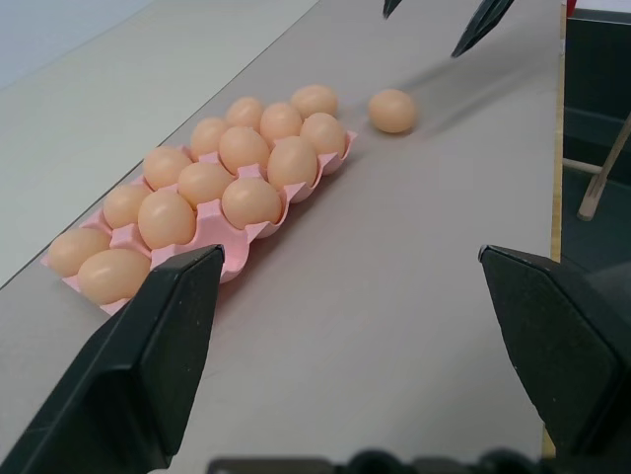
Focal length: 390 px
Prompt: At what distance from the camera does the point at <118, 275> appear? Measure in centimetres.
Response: roughly 26.2 cm

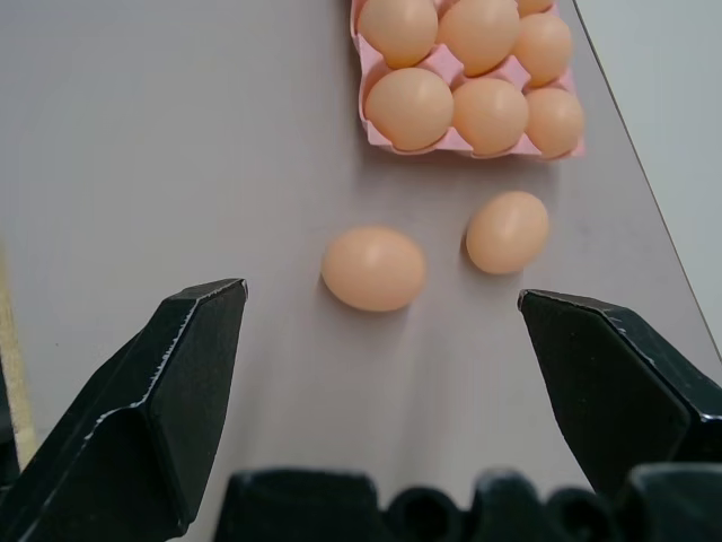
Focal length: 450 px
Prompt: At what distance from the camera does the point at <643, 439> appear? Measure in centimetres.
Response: roughly 6.4 cm

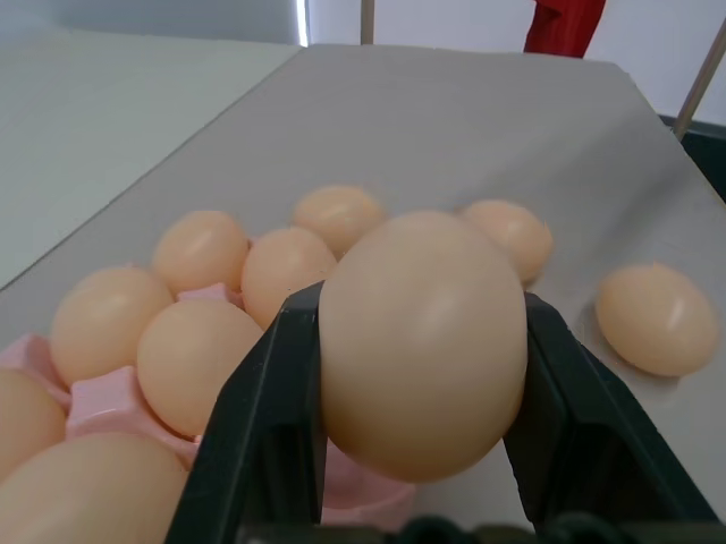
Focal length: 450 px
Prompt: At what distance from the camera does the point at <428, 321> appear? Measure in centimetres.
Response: roughly 6.6 cm

